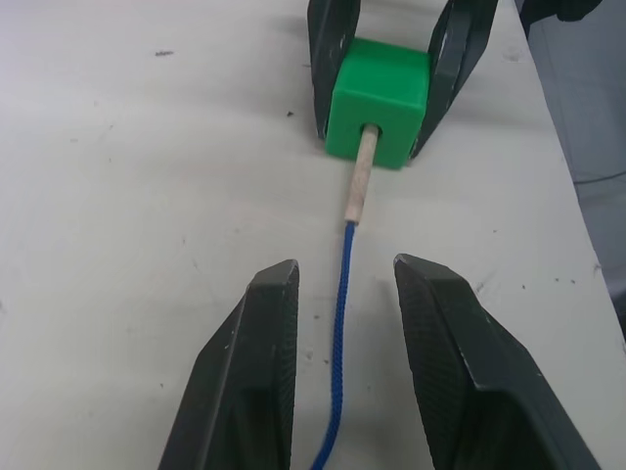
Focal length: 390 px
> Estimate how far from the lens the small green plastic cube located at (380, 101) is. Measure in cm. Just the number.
11.4
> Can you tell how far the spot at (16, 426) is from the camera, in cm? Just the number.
8.8
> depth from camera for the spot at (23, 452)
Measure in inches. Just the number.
3.4
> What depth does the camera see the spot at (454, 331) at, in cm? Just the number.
6.4
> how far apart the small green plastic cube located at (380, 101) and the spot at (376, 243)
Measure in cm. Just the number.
4.3
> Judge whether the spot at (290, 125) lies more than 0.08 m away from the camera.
yes
